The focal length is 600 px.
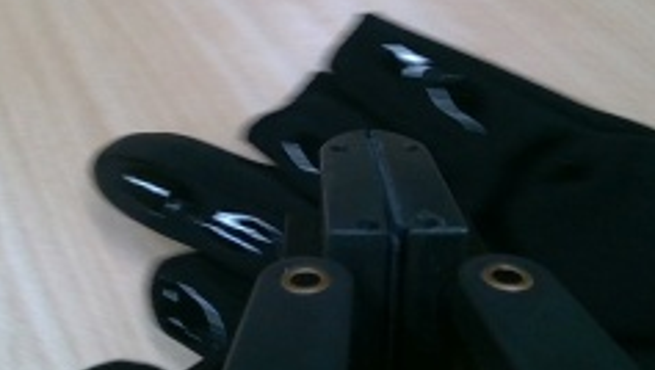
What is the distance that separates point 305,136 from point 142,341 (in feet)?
0.205

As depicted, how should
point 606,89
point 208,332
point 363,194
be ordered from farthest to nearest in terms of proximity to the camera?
point 606,89
point 208,332
point 363,194

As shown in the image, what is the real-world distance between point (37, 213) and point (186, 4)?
0.076 metres

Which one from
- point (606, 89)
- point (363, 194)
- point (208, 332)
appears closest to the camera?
point (363, 194)

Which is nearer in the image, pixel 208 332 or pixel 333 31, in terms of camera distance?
pixel 208 332

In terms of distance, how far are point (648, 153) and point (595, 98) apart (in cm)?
2.7

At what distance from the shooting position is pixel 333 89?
0.165 m

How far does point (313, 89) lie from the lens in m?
0.166

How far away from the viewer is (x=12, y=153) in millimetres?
160

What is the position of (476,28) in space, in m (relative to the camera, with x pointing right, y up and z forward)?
(0.044, 0.047, 0.177)

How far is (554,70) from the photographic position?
17.0 cm

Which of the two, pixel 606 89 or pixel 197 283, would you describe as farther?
pixel 606 89

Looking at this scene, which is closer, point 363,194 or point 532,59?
point 363,194

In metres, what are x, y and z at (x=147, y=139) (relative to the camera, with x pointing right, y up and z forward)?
(-0.045, 0.012, 0.150)

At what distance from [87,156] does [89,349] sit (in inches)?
2.00

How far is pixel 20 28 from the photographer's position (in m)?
0.177

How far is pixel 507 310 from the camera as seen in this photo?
65mm

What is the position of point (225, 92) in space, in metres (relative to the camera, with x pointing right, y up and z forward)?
(-0.029, 0.026, 0.168)

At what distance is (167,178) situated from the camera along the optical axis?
5.31 inches

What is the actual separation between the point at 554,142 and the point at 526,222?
0.025m

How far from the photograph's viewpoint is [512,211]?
138 mm

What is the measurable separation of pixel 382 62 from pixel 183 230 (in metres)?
0.074

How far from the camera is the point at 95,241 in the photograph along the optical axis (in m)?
0.149
